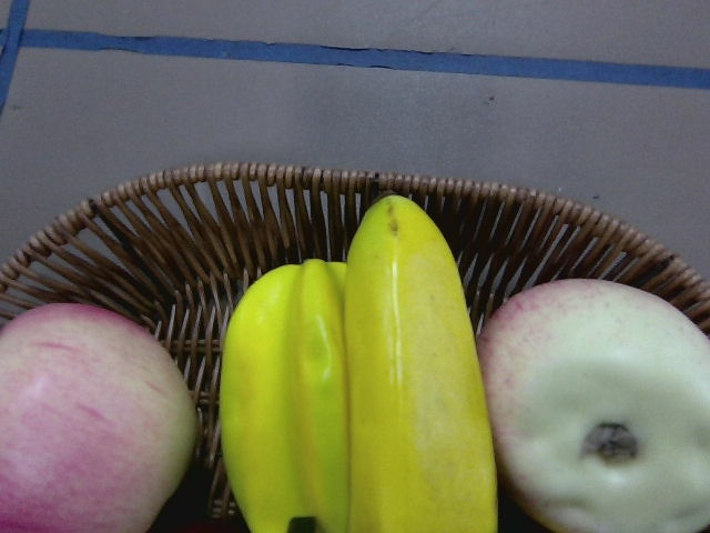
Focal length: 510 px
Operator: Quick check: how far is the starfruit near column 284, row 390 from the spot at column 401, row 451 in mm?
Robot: 44 mm
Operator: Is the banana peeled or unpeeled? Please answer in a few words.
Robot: It is unpeeled.
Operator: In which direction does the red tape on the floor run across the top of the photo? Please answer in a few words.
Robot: The tape is blue, running roughly horizontally.
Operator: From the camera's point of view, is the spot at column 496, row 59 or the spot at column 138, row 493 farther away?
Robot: the spot at column 496, row 59
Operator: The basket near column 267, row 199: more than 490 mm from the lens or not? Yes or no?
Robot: no
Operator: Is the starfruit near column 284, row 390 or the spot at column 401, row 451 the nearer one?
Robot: the spot at column 401, row 451
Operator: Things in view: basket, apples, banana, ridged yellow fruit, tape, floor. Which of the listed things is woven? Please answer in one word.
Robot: Basket
